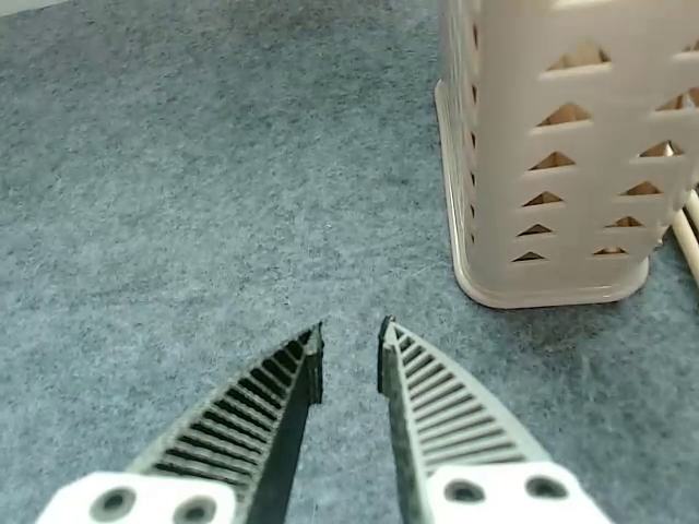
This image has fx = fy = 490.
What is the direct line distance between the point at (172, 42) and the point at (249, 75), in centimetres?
About 7.9 cm, straight-line.

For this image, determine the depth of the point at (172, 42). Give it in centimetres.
Estimated at 33.9 cm.

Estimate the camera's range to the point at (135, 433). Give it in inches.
I'd say 7.6 in.

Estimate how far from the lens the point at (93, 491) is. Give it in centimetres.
Looks like 7.3 cm.

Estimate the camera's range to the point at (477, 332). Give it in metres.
Maybe 0.189 m.

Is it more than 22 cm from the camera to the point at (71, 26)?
yes

